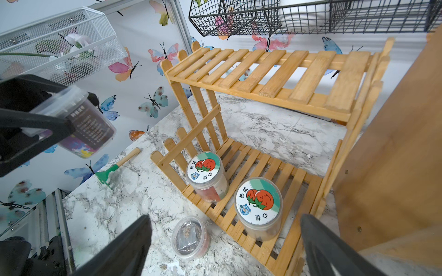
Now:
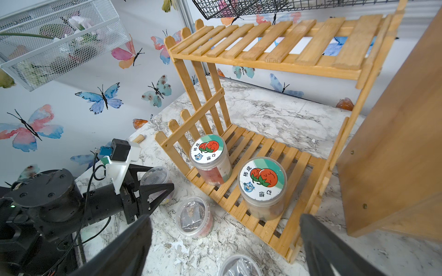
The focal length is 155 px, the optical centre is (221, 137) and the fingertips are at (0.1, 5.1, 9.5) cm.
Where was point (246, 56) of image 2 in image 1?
[241, 88]
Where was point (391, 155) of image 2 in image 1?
[383, 182]
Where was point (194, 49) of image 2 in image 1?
[191, 73]
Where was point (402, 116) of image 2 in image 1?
[392, 145]
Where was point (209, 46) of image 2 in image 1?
[205, 71]
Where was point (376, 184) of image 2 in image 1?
[370, 209]
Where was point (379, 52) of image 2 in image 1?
[367, 98]
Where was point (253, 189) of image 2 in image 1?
[249, 212]
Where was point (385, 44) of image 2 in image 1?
[372, 90]
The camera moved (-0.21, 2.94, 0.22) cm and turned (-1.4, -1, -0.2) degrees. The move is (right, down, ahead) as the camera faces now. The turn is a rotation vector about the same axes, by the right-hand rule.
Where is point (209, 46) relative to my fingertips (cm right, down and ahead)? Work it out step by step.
Same point in image 1: (205, 71)
Lens distortion: small, but non-square pixels can throw off triangulation
Estimated depth ≈ 23.9 cm
Right of the camera ≈ -1.9 cm
Down from the camera ≈ -13.1 cm
From the fingertips = (right, down, depth) - fingertips = (-1.9, -13.1, 23.9) - (0.1, 5.1, 9.5) = (-2.0, -18.2, 14.4) cm
Between the fingers? no
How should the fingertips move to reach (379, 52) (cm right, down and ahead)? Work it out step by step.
Same point in image 1: (367, 98)
Lens distortion: small
Corrected for the turn = (367, 98) rotated by (1.4, 1, 0.2) degrees = (373, 94)
Disparity in y = 94 - 52 = 42 px
Pixels from centre = 94 - 137 = -43 px
Depth = (focal length * move down - pixels from centre * move ahead) / disparity = (155 * 2.94 - (-43) * 0.22) / 42 = (455.7 - (-9.46)) / 42 = 465.16 / 42 = 11.1 cm
Right of the camera ≈ 11.3 cm
Down from the camera ≈ -5.7 cm
From the fingertips = (right, down, depth) - fingertips = (11.3, -5.7, 11.1) - (0.1, 5.1, 9.5) = (11.2, -10.8, 1.6) cm
Between the fingers? no
